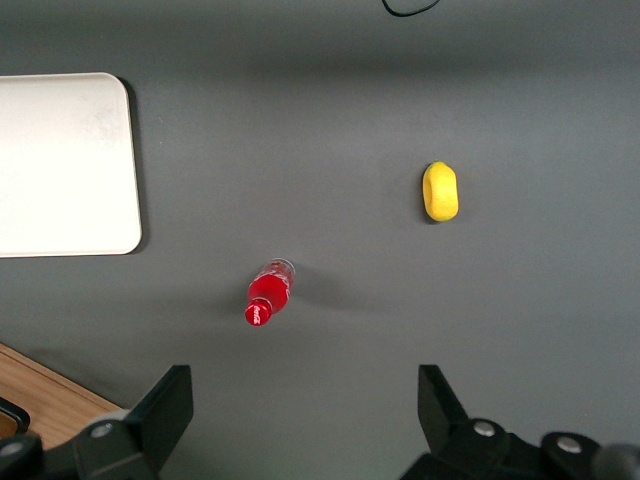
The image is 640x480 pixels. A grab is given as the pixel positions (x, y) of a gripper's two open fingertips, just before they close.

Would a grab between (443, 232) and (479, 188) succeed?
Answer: No

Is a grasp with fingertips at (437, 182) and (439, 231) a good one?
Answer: No

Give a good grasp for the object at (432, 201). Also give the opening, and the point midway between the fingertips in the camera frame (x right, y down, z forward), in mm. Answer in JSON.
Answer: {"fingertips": [[416, 193], [458, 190]], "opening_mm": 62, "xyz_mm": [168, -72, 572]}

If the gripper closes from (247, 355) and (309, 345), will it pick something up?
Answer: No

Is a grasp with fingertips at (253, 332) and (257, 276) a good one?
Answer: Yes

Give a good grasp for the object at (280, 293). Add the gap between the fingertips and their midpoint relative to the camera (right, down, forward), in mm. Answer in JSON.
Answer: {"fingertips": [[233, 301], [290, 304]], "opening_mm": 68, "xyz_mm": [-74, 73, 452]}

